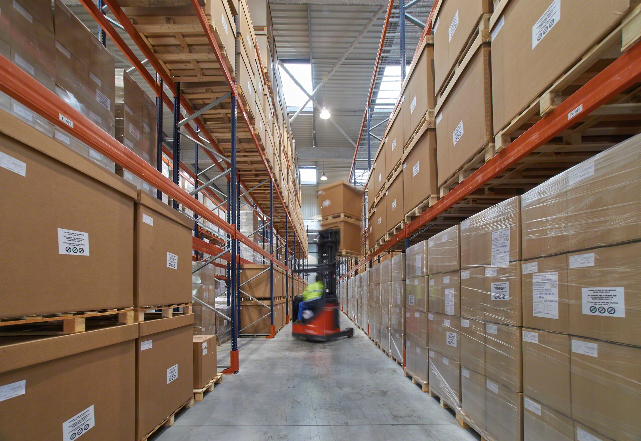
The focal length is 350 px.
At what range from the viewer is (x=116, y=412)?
2.43 meters

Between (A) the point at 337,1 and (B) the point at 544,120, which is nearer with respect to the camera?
(B) the point at 544,120

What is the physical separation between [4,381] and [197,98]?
4625 mm

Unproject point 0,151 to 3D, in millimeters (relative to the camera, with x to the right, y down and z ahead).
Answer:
(-1482, -320, 1635)

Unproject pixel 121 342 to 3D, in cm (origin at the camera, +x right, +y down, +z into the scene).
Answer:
(-145, 89, 257)

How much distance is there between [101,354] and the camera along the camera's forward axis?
2348 mm

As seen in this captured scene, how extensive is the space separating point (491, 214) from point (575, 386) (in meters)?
1.38

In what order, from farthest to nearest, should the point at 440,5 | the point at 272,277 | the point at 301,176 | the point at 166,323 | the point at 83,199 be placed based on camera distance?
1. the point at 301,176
2. the point at 272,277
3. the point at 440,5
4. the point at 166,323
5. the point at 83,199

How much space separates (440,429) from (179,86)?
5206 millimetres

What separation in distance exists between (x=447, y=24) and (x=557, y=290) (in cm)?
300

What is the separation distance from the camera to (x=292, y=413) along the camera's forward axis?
3785 millimetres

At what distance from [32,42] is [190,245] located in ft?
7.35

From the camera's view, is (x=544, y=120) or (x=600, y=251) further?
(x=544, y=120)

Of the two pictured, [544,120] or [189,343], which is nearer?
[544,120]

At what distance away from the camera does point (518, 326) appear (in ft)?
8.13

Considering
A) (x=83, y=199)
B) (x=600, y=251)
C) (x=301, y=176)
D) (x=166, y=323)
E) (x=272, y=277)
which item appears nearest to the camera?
(x=600, y=251)

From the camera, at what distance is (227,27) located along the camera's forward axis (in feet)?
14.9

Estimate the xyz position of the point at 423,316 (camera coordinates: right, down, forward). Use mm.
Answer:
(1311, 1219, 4508)

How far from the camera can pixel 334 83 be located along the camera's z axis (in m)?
13.8

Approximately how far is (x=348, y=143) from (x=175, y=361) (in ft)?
53.4

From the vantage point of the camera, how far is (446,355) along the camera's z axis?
3.76 metres

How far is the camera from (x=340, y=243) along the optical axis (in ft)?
29.0

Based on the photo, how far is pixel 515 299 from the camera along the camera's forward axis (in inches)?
98.7
